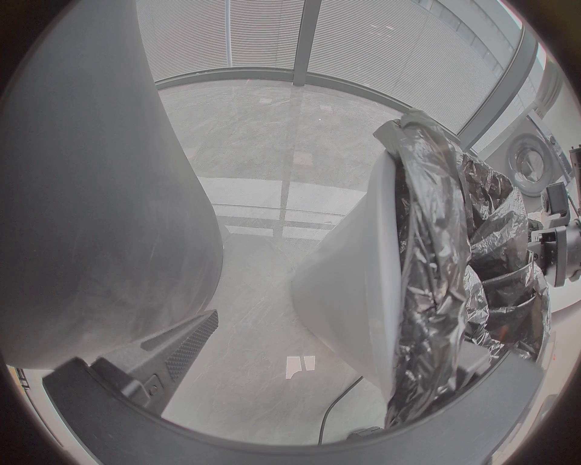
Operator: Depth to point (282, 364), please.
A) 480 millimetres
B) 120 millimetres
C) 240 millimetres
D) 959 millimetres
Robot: C
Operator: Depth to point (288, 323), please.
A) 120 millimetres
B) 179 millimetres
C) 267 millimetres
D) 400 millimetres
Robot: C
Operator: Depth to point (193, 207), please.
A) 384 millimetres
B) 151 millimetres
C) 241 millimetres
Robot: B
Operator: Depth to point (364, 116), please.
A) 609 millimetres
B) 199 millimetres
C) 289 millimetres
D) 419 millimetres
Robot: A
